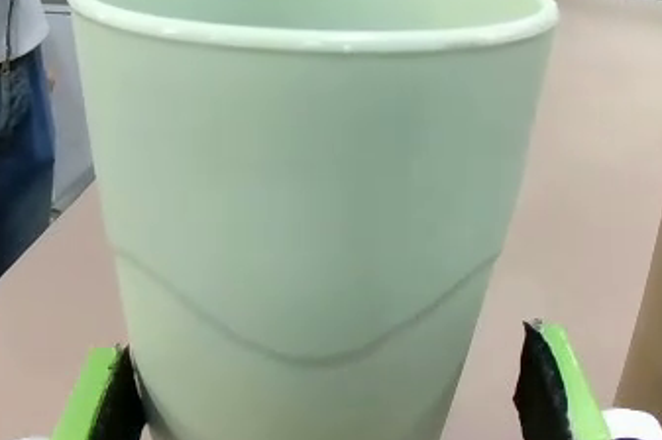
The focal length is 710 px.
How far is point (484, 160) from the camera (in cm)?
9.7
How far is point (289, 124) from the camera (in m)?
0.09
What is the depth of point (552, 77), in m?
0.61
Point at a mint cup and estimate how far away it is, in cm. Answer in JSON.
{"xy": [313, 112], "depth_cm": 8.5}
